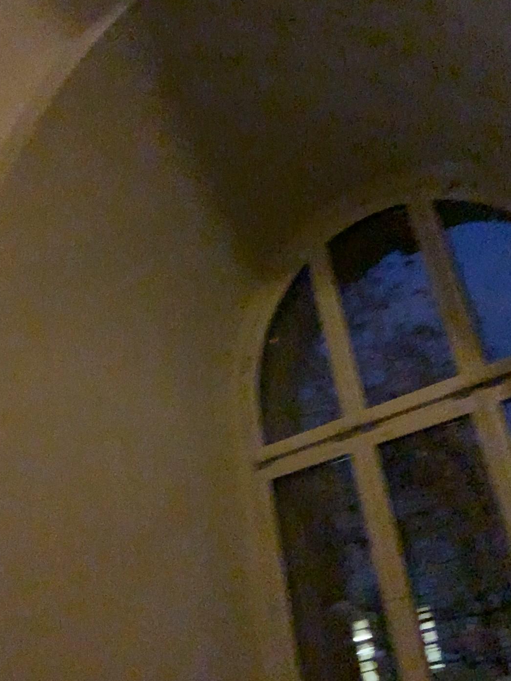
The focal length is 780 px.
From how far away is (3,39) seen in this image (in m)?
2.91

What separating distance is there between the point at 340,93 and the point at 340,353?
1096 mm

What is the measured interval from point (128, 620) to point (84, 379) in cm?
96

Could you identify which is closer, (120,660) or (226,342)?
(120,660)

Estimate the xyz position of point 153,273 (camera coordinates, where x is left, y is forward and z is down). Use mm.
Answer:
(466, 3546, -309)

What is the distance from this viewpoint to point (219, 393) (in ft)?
12.5

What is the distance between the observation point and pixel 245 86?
3.16m

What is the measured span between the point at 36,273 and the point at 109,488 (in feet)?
3.03

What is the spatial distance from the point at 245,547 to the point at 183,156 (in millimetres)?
1718

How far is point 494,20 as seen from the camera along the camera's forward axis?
231 centimetres

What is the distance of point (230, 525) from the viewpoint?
348 cm

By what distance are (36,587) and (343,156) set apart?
221 cm

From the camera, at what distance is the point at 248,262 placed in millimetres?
3832

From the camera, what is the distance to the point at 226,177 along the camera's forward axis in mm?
3503

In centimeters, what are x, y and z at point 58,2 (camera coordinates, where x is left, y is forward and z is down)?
(76, 289, -130)

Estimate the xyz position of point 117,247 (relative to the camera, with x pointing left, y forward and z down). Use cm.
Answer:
(61, 340, -41)

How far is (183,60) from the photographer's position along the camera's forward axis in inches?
119

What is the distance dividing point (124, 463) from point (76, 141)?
1.34 meters

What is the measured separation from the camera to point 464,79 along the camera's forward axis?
2.74 metres
